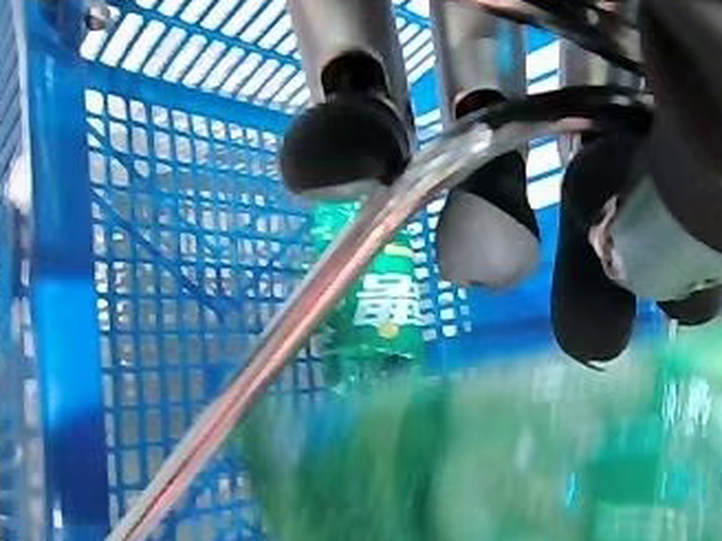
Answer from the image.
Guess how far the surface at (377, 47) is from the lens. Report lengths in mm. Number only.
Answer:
124
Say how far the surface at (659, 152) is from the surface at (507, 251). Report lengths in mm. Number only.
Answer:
61
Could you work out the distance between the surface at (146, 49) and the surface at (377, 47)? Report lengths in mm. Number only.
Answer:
299
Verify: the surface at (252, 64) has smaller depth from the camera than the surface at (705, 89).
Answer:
no
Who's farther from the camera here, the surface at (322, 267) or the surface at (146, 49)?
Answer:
surface at (146, 49)
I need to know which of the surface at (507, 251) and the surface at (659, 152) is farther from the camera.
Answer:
surface at (507, 251)
